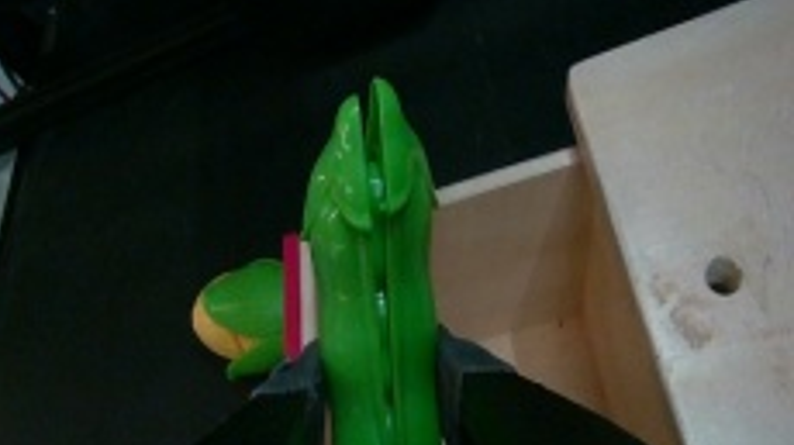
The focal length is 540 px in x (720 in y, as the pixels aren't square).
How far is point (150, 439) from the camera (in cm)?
31.5
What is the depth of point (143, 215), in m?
0.40
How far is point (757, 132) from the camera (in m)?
0.16
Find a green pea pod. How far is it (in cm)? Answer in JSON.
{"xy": [384, 426], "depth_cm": 12.2}
